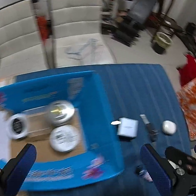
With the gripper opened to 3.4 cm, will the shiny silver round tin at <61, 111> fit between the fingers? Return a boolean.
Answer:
false
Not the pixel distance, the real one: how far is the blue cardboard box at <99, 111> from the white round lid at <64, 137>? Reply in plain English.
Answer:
11.4 cm
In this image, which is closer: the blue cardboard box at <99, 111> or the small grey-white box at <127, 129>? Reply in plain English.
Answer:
The blue cardboard box, I think.
